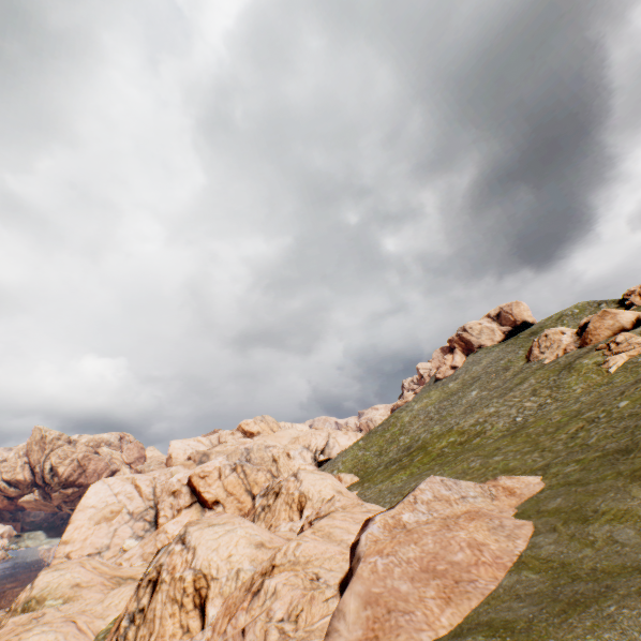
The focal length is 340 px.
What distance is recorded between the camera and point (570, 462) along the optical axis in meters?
19.3

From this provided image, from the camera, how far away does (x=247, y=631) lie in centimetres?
1153

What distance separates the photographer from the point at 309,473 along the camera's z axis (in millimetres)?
37907

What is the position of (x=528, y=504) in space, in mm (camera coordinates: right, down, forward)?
(9464, 8421, 15603)

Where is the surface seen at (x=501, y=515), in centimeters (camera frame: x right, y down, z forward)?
(775, 843, 1473)

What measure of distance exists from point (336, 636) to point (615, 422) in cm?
2336

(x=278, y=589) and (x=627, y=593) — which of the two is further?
(x=278, y=589)

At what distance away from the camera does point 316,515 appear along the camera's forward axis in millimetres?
24061

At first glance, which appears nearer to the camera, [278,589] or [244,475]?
[278,589]

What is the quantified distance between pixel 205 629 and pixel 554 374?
5674 cm

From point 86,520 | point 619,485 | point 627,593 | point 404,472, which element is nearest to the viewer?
point 627,593

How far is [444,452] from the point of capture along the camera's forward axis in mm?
45103

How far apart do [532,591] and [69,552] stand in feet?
291

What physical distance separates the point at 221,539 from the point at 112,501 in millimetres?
71523

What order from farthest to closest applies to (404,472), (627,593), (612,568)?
(404,472) > (612,568) > (627,593)

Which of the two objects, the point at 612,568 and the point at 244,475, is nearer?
the point at 612,568

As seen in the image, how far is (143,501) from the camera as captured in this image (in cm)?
7562

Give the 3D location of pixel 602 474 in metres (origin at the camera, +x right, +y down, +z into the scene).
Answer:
(11.98, 6.59, 14.65)

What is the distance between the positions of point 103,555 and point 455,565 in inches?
3332

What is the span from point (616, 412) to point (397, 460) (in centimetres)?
3694

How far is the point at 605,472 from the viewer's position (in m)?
14.8

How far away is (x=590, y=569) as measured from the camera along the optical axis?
7948 millimetres

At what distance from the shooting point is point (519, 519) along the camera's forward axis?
13982 millimetres
